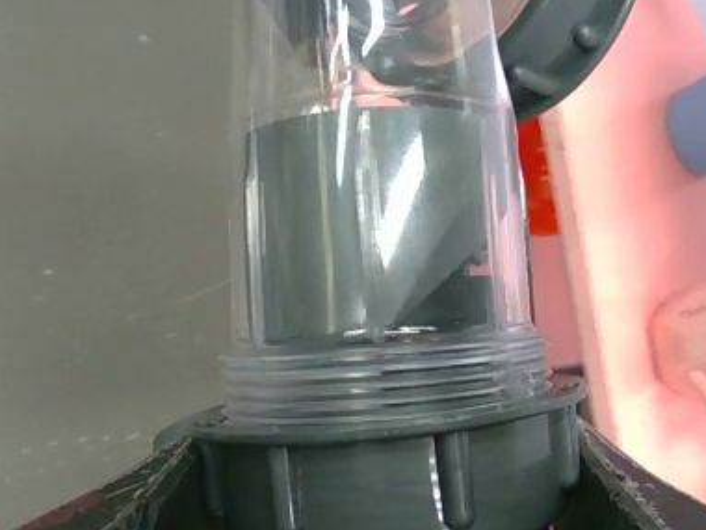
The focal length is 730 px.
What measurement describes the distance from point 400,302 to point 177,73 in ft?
1.456

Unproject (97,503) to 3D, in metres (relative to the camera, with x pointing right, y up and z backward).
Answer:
(-0.034, -0.032, -0.098)

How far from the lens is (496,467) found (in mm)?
100

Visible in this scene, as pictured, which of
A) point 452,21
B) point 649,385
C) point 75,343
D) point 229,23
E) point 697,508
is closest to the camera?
point 697,508

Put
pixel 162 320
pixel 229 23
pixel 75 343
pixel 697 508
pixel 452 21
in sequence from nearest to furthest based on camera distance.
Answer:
pixel 697 508 → pixel 452 21 → pixel 75 343 → pixel 162 320 → pixel 229 23

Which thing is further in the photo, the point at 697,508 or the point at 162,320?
the point at 162,320

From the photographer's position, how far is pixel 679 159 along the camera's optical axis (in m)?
0.469

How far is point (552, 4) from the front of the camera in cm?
13.8

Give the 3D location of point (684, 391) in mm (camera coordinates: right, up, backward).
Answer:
(189, -72, -396)

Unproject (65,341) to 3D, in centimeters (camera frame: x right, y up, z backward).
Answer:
(-16.6, -4.5, -43.3)

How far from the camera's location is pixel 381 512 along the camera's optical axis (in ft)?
0.317

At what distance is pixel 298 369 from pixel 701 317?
1.109ft

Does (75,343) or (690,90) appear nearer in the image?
(75,343)

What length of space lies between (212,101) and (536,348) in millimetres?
442

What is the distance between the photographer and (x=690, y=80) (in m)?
0.496

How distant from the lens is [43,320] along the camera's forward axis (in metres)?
0.430

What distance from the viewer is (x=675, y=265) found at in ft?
1.453

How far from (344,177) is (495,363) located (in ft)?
0.114

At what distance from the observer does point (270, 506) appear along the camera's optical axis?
10.2 cm

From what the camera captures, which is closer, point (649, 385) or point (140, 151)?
point (649, 385)

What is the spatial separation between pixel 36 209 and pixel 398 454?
0.397m

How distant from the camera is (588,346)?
403 mm
